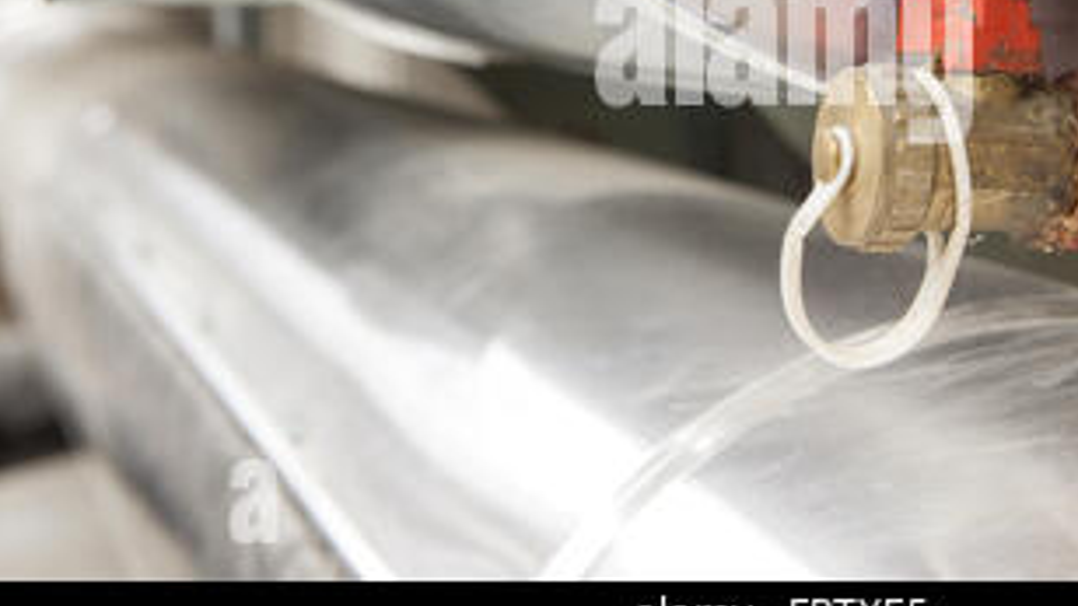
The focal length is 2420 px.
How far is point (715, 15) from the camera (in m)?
0.434
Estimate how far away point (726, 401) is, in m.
0.411
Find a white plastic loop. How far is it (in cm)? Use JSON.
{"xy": [936, 253], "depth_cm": 39.8}
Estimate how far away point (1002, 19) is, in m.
0.422
